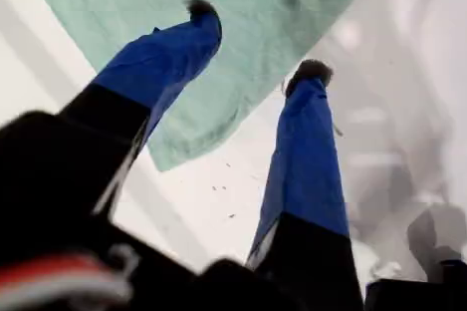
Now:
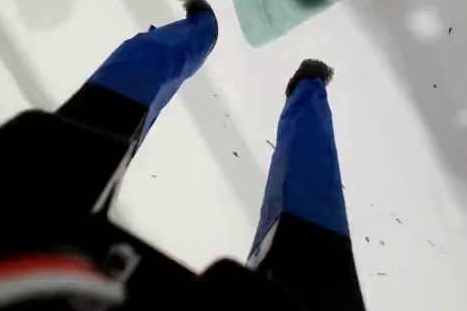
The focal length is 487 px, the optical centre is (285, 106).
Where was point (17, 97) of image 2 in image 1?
out of view
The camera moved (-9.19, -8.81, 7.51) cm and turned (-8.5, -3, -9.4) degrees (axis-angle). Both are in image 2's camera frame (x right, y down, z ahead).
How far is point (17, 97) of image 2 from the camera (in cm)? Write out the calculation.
Same point in image 1: out of view, so can't triangulate
Estimated depth ≈ 37.9 cm
